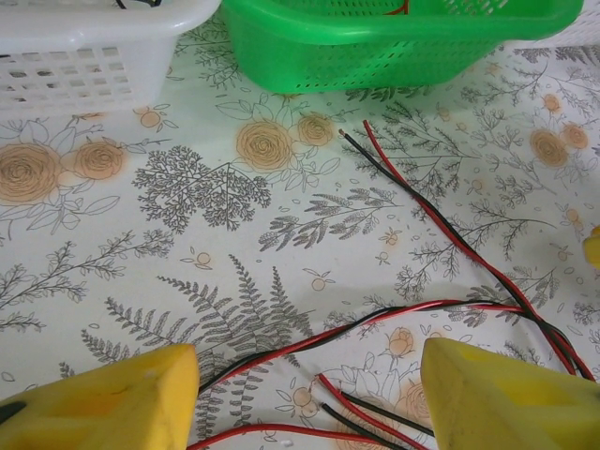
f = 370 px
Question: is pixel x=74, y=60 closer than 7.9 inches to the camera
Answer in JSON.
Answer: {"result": true}

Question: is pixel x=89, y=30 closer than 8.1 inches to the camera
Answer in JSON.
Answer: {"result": true}

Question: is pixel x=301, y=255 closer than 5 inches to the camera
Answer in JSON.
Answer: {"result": false}

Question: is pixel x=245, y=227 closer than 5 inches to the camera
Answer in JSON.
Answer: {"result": false}

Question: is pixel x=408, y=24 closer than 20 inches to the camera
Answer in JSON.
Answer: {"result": true}

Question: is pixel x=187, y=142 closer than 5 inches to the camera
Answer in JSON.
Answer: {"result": false}

